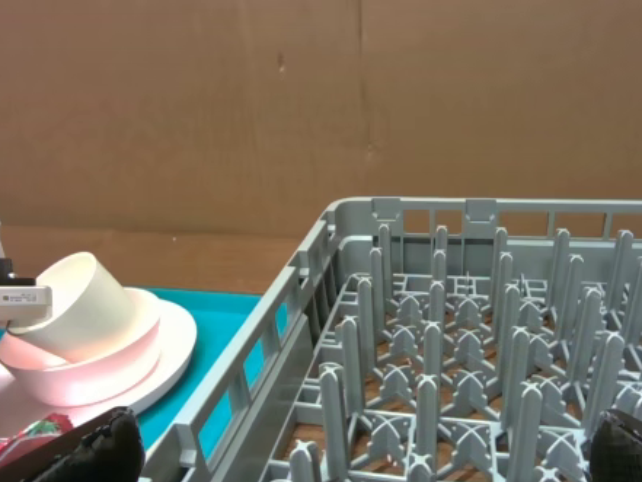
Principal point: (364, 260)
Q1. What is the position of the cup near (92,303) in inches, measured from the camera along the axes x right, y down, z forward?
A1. (-7.8, 1.3, 13.5)

